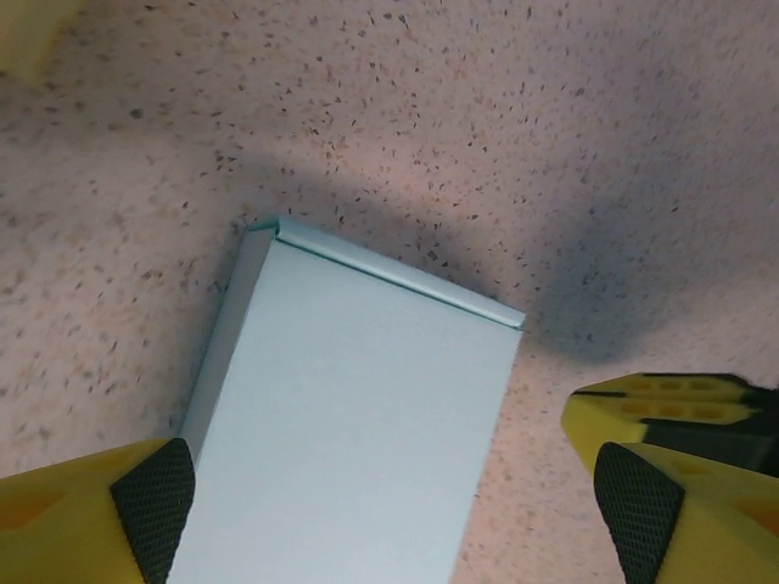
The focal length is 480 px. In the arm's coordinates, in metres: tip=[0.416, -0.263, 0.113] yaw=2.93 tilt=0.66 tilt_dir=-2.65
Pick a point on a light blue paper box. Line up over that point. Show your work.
Light blue paper box: at (338, 422)
Going straight down, the gripper lands at: (300, 393)
Error right in the picture ≈ 0.013 m
Error up in the picture ≈ -0.011 m
Picture right, in the arm's axes = (cos(yaw), sin(yaw)) = (cos(2.93), sin(2.93)) = (-0.978, 0.210)
Picture up, in the arm's axes = (-sin(yaw), cos(yaw)) = (-0.210, -0.978)
Move = error right × picture right + error up × picture up = 0.013 × (-0.978, 0.210) + (-0.011) × (-0.210, -0.978) = (-0.010, 0.013) m
New position = tip + move = (0.416, -0.263) + (-0.010, 0.013) = (0.406, -0.250) m
Distance to move = √((-0.010)² + 0.013²) = 0.016 m
Lined up before moving (within 0.02 m)? 0.016 < 0.02, so yes
